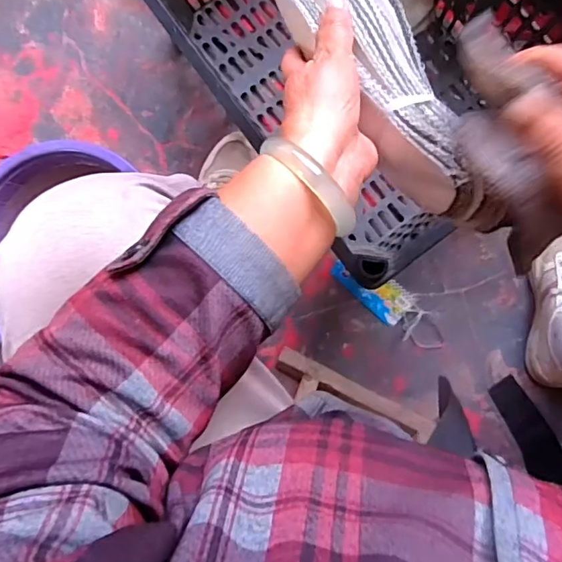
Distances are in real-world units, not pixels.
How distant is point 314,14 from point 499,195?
0.595 feet

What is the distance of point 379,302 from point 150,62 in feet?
1.69

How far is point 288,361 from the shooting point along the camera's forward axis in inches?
30.48

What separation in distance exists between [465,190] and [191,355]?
18.8 centimetres

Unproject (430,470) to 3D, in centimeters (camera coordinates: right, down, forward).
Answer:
(7.2, 8.8, 26.1)

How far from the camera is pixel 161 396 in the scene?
278 millimetres

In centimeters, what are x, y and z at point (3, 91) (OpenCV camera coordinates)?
(-45.0, -31.0, 81.5)

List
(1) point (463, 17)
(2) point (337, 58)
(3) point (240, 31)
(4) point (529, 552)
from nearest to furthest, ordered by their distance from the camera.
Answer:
(4) point (529, 552)
(2) point (337, 58)
(1) point (463, 17)
(3) point (240, 31)

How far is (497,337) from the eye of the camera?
757mm

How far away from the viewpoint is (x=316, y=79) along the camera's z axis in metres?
0.30

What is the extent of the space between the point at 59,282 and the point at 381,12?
0.28 m

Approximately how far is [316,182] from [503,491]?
174 millimetres

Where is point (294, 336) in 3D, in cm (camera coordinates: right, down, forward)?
(2.2, 7.8, 80.6)

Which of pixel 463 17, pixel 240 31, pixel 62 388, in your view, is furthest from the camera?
pixel 240 31

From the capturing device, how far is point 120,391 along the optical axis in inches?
10.55

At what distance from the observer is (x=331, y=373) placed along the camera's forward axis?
2.512 ft

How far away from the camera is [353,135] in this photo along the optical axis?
0.991 ft

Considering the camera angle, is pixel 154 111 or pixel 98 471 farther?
pixel 154 111

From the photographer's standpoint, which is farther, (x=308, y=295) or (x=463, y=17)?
(x=308, y=295)

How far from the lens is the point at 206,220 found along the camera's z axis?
0.28 metres

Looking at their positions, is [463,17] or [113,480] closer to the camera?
[113,480]

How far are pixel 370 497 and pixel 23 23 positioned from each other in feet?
2.91

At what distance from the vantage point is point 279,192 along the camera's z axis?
28.1cm
